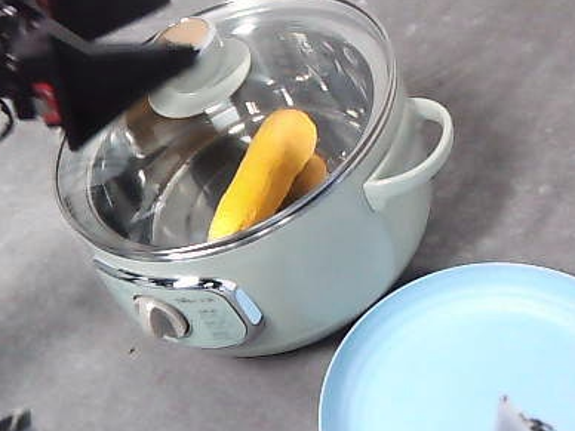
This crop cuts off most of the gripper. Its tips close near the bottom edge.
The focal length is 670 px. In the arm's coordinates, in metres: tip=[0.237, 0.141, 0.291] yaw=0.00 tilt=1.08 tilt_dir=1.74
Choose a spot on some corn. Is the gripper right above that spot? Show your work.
Corn: at (261, 171)
Where the gripper would land: below the picture
Offset right in the picture: about -0.063 m
Offset up in the picture: about 0.306 m
Picture right, in the arm's axes = (cos(yaw), sin(yaw)) = (cos(0.00), sin(0.00)) = (1.000, 0.000)
Picture up, in the arm's axes = (-sin(yaw), cos(yaw)) = (0.000, 1.000)
Move = offset right * picture right + offset up * picture up = -0.063 * (1.000, 0.000) + 0.306 * (0.000, 1.000) = (-0.063, 0.306) m
Target = tip + move = (0.237, 0.141) + (-0.063, 0.306) = (0.174, 0.447) m
Length of the move = sqrt((-0.063)^2 + 0.306^2) = 0.312 m
Lined up (within 0.02 m)? 0.312 >= 0.02, so no
